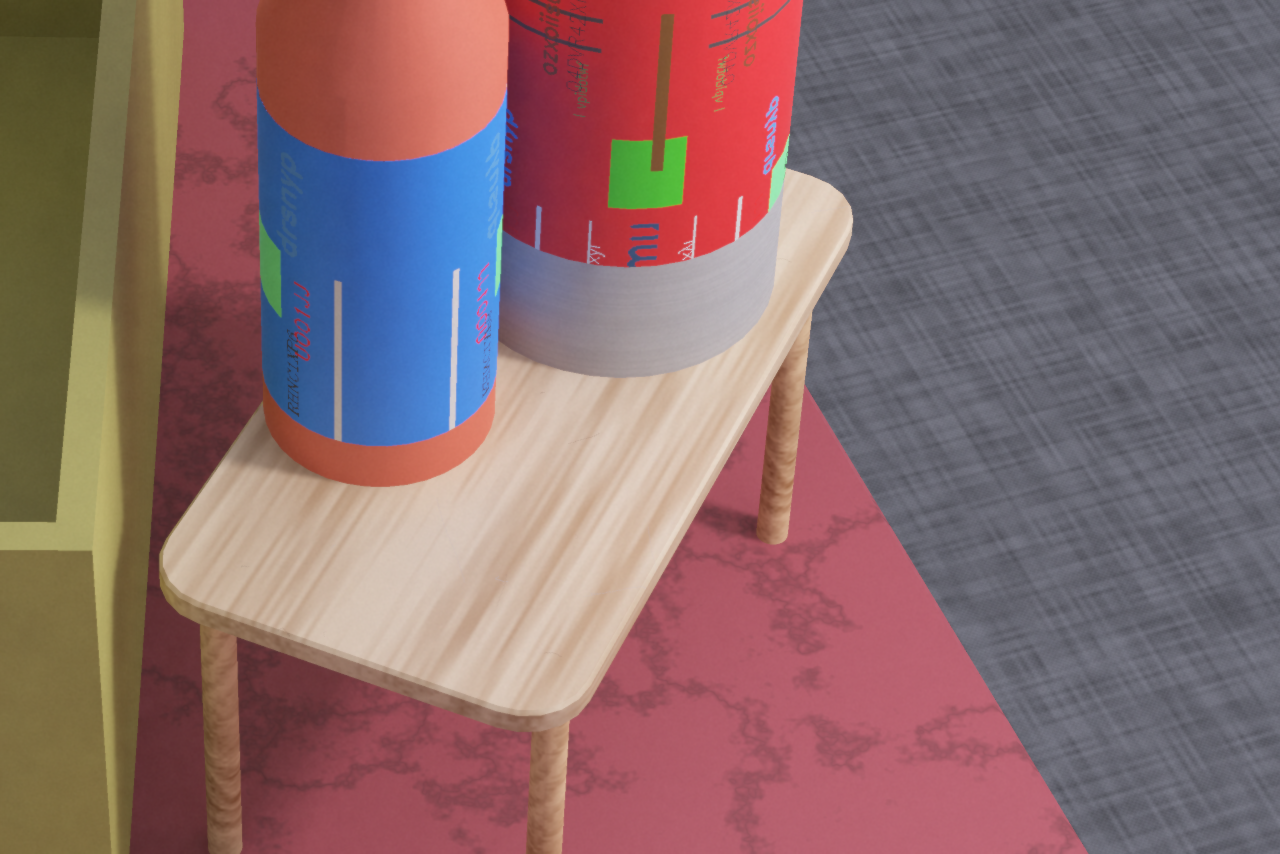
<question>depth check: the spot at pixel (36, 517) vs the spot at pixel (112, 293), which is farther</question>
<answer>spot at pixel (36, 517)</answer>
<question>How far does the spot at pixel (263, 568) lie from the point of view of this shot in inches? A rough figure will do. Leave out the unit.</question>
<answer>41</answer>
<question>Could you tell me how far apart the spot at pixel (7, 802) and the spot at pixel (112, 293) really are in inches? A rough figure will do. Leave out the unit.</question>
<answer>5</answer>
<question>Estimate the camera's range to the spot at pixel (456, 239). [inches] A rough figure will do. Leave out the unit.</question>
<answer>40</answer>
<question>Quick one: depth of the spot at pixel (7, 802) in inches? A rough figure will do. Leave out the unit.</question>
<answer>41</answer>
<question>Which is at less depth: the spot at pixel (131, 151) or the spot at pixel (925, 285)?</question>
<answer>spot at pixel (131, 151)</answer>
